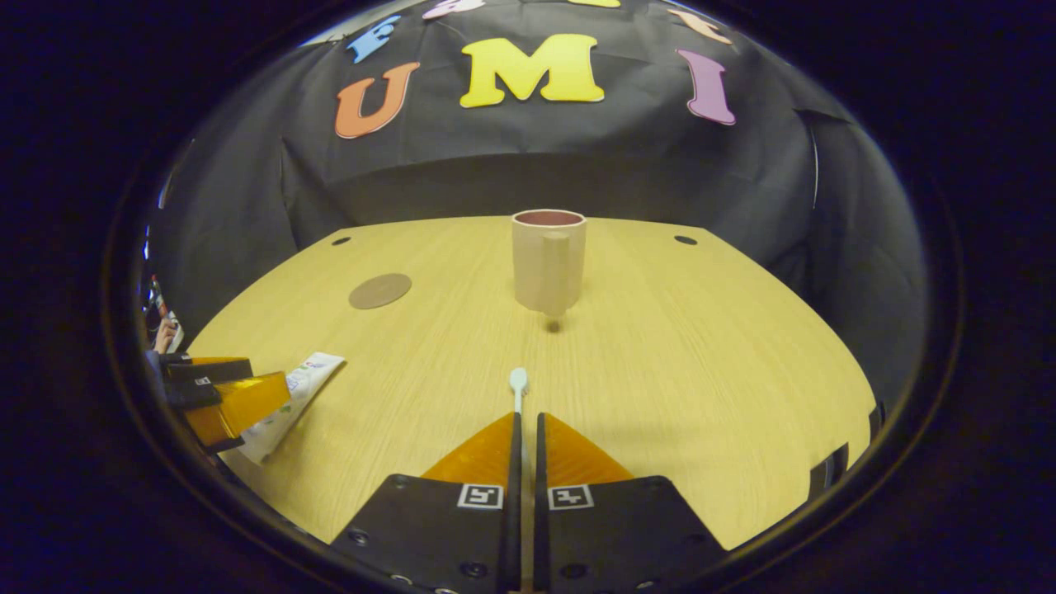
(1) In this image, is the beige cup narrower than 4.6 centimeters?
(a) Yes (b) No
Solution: (b) No
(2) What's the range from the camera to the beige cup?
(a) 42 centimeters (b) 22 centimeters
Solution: (b) 22 centimeters
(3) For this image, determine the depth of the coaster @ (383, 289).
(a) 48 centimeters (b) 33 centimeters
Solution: (b) 33 centimeters
